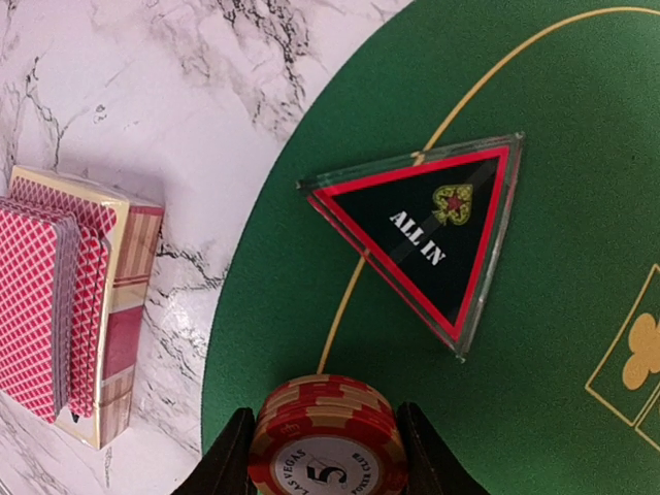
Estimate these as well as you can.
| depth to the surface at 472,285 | 0.098 m |
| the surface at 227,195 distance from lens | 0.109 m |
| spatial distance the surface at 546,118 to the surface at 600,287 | 0.061 m |
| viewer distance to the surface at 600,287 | 0.097 m |
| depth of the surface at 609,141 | 0.095 m |
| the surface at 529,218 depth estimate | 0.099 m |
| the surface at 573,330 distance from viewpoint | 0.098 m |
